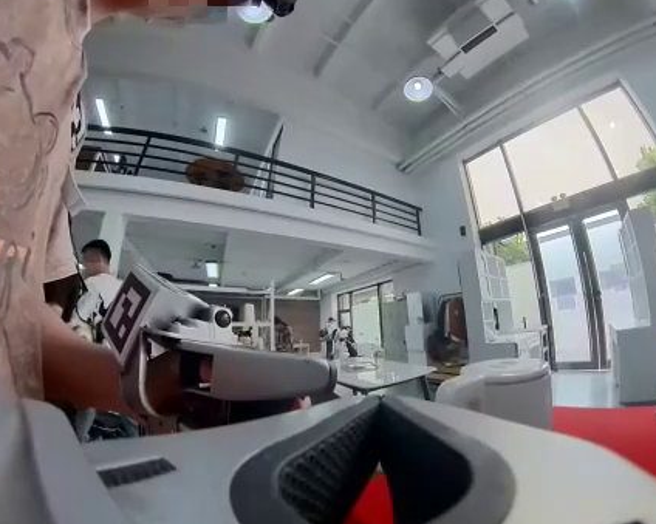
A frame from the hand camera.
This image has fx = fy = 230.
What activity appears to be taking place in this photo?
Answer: Someone appears to be holding or handling a gripper device fitted with a square marker in a large indoor space.
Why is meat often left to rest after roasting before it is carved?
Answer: Resting allows the juices to redistribute, so that less liquid is lost when the meat is carved.
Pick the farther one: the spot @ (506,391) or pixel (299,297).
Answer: pixel (299,297)
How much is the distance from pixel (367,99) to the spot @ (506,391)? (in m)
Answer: 4.85 m
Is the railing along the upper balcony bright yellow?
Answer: No, the railing along the upper balcony is black.
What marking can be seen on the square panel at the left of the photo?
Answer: The square panel bears a blocky, dark and white pattern resembling a fiducial marker.
